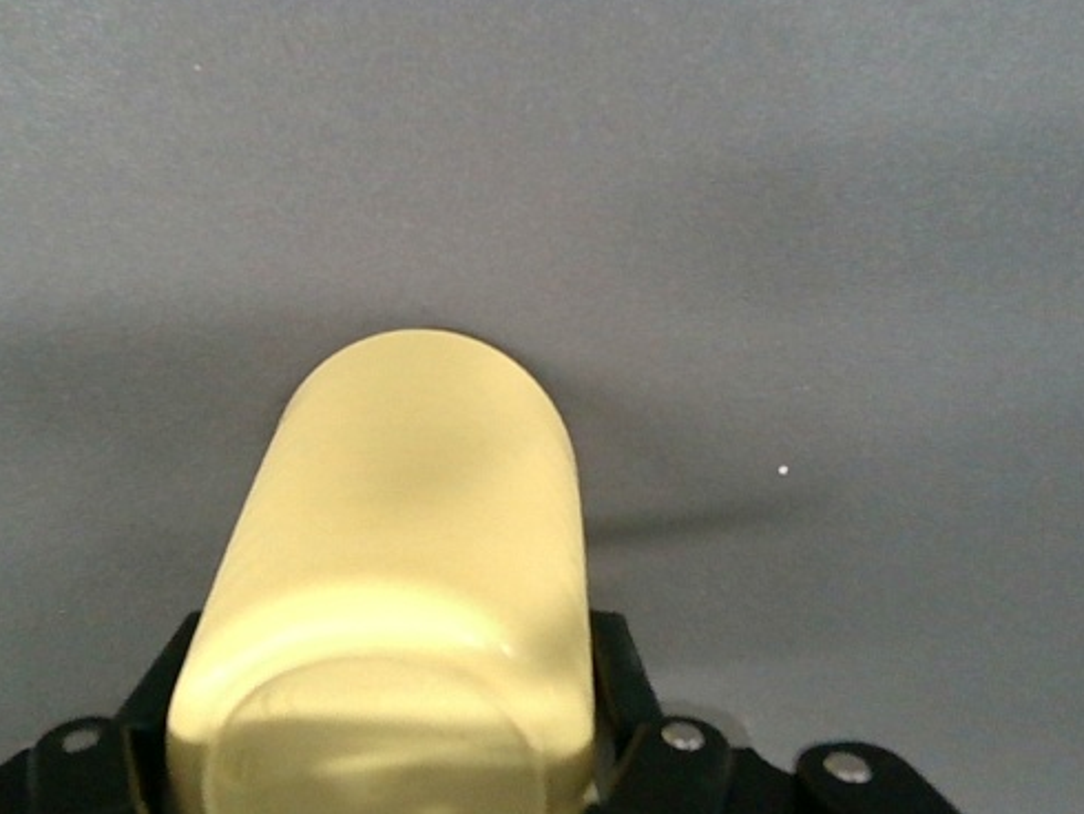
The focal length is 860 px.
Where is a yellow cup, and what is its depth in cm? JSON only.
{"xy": [381, 717], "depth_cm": 10.6}
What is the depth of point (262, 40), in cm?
16.3
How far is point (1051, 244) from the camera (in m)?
0.170
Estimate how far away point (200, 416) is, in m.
0.184
